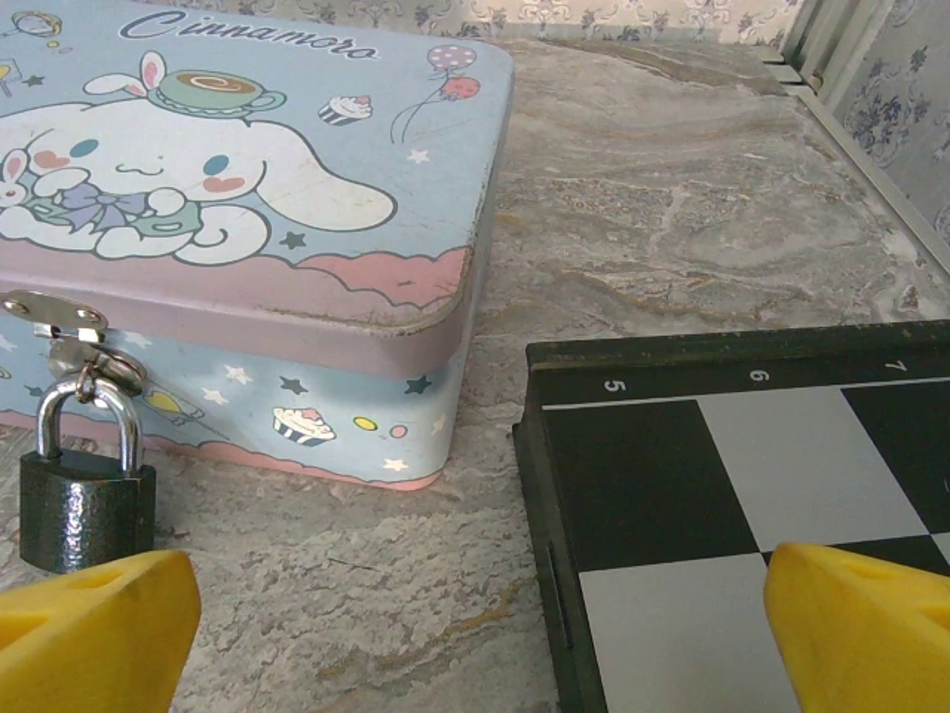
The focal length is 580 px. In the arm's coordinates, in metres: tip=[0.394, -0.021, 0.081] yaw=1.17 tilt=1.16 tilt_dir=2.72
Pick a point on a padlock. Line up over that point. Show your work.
Padlock: at (86, 504)
Where the gripper would land: (471, 674)
Error right in the picture ~ -0.093 m
Error up in the picture ~ 0.031 m
Picture right, in the arm's axes = (cos(yaw), sin(yaw)) = (cos(1.17), sin(1.17)) = (0.390, 0.921)
Picture up, in the arm's axes = (-sin(yaw), cos(yaw)) = (-0.921, 0.390)
Move = error right * picture right + error up * picture up = -0.093 * (0.390, 0.921) + 0.031 * (-0.921, 0.390) = (-0.065, -0.074) m
Target = tip + move = (0.394, -0.021) + (-0.065, -0.074) = (0.329, -0.095) m
Distance to move = sqrt((-0.065)**2 + (-0.074)**2) = 0.098 m
Lined up before moving (within 0.02 m)? 0.098 >= 0.02, so no
